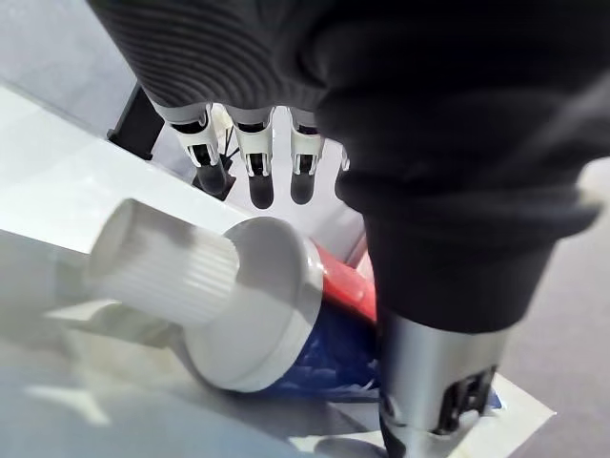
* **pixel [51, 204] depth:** 208 mm
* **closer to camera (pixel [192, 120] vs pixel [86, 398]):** Pixel [86, 398]
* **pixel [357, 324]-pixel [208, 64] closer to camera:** Pixel [208, 64]
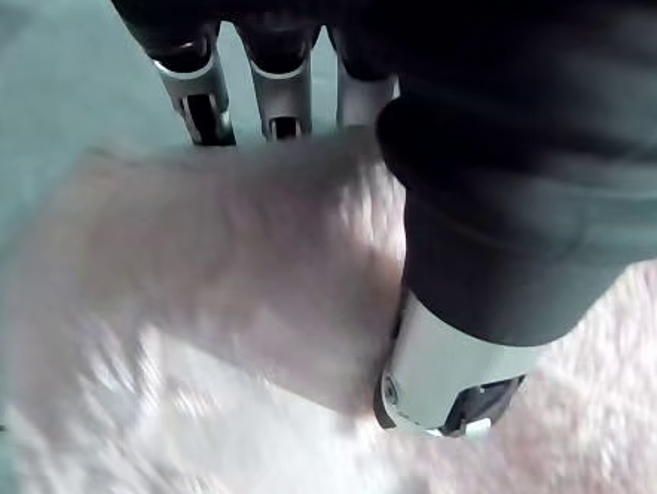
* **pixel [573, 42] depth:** 39 mm
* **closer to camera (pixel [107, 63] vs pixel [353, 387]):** Pixel [353, 387]
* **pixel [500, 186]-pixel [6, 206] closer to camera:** Pixel [500, 186]
